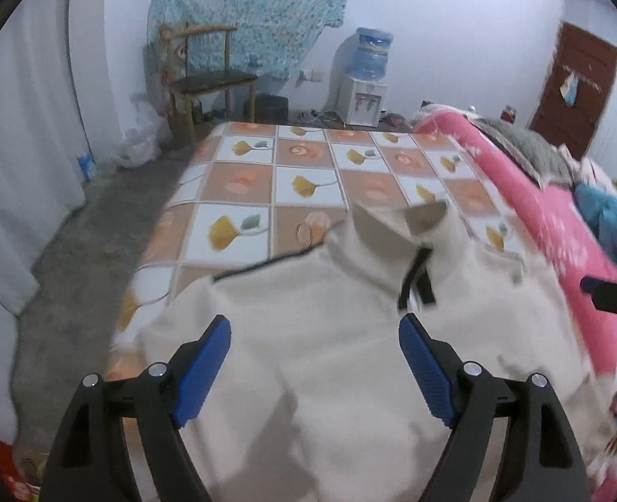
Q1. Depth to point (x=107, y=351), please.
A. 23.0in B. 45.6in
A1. A

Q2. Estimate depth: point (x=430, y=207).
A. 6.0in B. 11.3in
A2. B

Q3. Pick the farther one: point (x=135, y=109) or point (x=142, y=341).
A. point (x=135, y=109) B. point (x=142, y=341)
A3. A

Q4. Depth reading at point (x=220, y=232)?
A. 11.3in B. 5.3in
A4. A

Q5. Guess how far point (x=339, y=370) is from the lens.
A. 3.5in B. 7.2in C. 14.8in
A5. B

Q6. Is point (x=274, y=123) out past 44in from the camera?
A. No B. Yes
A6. B

